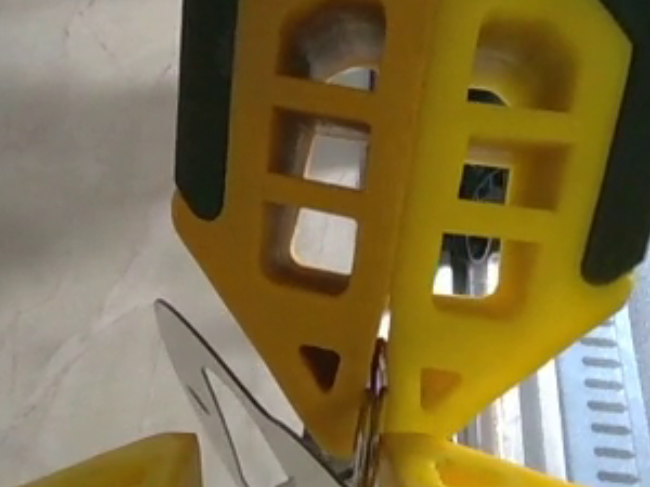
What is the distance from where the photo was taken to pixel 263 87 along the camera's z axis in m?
0.088

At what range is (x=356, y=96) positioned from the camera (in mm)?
87

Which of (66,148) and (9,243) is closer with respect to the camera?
(9,243)

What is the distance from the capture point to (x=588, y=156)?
8.8 centimetres

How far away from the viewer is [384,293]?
0.095 metres

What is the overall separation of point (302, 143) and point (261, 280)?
0.055ft

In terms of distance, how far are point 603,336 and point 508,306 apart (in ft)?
1.179

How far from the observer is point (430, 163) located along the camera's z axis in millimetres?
89

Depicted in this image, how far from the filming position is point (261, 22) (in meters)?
0.086

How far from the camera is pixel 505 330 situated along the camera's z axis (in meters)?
0.096

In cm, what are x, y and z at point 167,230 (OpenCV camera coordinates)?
(-8.1, -0.7, 43.6)

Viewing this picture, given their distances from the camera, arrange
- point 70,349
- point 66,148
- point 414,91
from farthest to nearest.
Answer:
point 66,148
point 70,349
point 414,91

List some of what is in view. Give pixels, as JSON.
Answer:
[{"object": "flat silver key", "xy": [245, 444]}]

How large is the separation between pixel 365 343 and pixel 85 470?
0.108 ft

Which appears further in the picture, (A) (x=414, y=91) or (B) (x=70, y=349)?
(B) (x=70, y=349)

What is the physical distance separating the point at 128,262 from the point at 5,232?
0.065m

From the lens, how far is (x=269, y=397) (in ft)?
1.301

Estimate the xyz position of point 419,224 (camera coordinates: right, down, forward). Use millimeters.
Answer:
(10, -2, 91)
